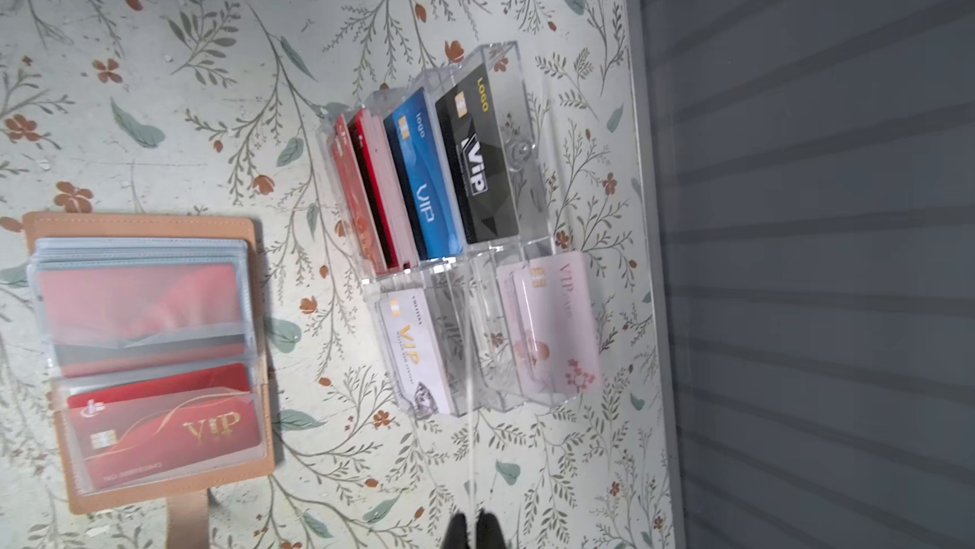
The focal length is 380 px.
The breadth of the red VIP card located at x=149, y=428 is about 0.053 metres.
